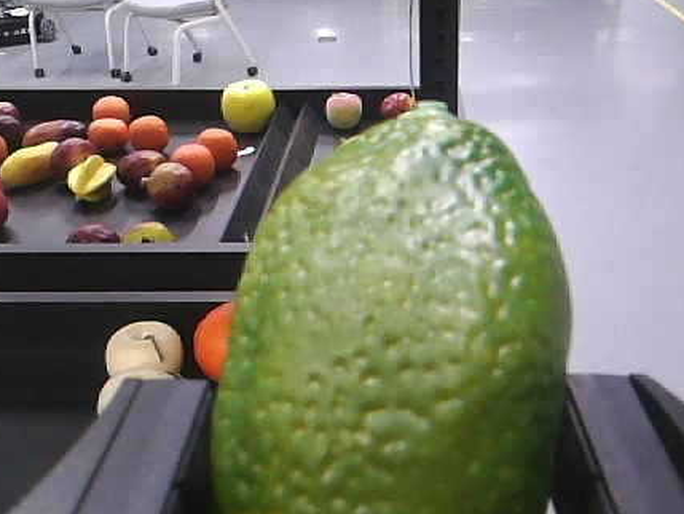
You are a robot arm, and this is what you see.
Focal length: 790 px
### In terms of depth, which comes first from the camera: pixel (74, 395) or pixel (541, 489)?
A. pixel (541, 489) B. pixel (74, 395)
A

### the camera and pixel (104, 216) more than 60 cm apart?
A. Yes B. No
A

### What is the depth value of pixel (587, 340)?
A. 107.4 cm B. 454.4 cm C. 934.4 cm D. 220.9 cm
D

### Tell me how far into the scene pixel (681, 328) sits, measured from the camera.
A. 107.6 cm B. 223.7 cm
B

### If I'm looking through this camera, how far away is pixel (439, 98)?
A. 50.2 cm B. 86.9 cm
B

